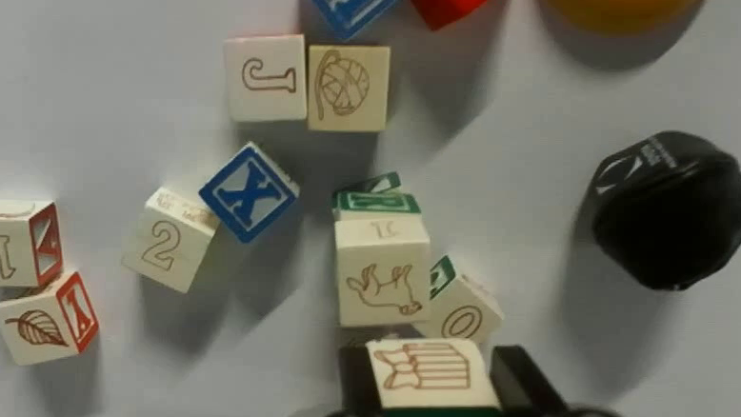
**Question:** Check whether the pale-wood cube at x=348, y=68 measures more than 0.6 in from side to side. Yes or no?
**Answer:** yes

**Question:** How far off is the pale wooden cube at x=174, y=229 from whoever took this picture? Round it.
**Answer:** 11 in

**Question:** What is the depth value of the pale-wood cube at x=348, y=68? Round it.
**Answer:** 10 in

